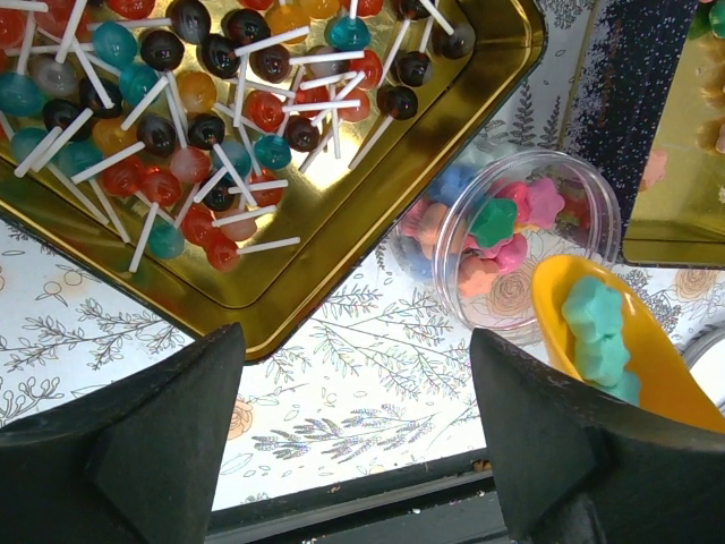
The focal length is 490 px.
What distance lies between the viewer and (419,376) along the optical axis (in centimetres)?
28.3

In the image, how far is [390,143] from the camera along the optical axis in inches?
8.74

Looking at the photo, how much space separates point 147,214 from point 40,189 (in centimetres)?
3.8

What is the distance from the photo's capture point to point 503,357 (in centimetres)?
11.6

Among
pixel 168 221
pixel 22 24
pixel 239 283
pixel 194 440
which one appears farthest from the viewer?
pixel 239 283

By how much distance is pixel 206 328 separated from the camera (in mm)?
186

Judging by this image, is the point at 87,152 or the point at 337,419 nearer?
the point at 87,152

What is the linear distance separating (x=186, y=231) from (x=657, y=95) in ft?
0.662

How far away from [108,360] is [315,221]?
114 millimetres

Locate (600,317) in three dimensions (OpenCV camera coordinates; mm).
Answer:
(81, 16, 165)

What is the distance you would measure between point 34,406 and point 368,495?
7.82 inches

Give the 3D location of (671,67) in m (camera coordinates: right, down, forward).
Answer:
(0.125, -0.082, 0.196)

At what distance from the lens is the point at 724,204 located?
30.6 cm

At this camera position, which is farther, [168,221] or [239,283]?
[239,283]

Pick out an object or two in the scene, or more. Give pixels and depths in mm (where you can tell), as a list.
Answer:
- yellow scoop (660, 391): 181 mm
- clear round cup (595, 204)

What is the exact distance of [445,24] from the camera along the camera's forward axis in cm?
19.4

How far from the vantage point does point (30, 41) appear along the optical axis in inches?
6.34

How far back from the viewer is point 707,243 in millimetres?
303
